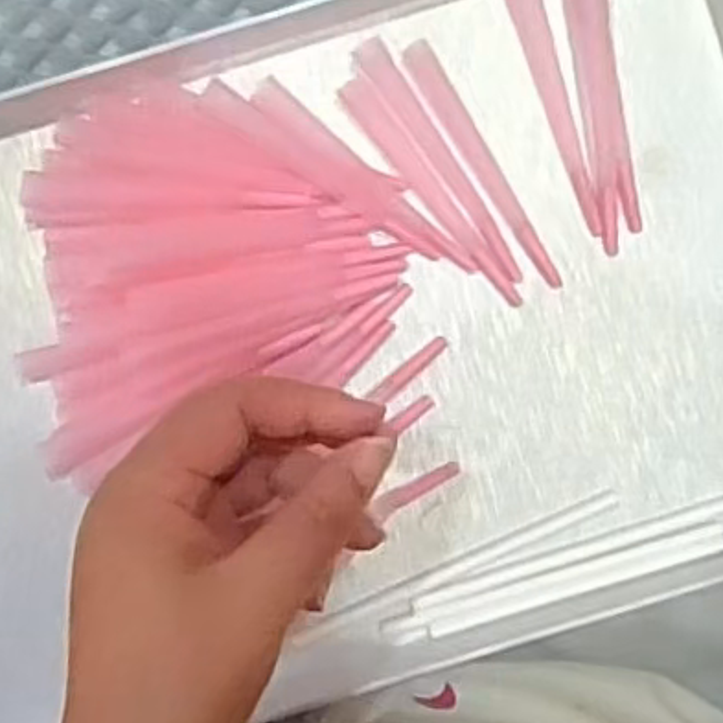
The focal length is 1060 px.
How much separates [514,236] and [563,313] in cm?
3.6

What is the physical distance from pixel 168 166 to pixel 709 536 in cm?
25.5

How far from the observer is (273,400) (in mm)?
325

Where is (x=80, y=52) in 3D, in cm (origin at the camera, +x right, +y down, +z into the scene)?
(-11.7, -12.9, 43.7)

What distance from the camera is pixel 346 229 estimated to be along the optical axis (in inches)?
16.00

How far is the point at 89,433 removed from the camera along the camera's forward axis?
0.40m

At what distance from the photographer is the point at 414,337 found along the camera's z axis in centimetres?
41.8

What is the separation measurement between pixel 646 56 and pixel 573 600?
0.22m

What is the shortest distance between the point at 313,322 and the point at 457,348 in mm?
59

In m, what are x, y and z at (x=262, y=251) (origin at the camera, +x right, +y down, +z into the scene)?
(-0.038, -0.042, 0.401)

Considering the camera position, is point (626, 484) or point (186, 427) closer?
point (186, 427)

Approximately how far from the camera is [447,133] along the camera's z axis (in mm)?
413

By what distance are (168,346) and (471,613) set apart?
158 mm

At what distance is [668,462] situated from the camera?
421 mm

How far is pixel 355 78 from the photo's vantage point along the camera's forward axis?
40.9 cm

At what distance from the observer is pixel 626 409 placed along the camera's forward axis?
42.1 centimetres

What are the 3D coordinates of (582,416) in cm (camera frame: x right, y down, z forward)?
(8.7, 2.2, 42.0)

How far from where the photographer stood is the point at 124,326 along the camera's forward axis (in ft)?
1.27

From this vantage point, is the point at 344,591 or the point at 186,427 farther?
the point at 344,591

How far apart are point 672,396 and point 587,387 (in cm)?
3.4

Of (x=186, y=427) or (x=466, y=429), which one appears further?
(x=466, y=429)
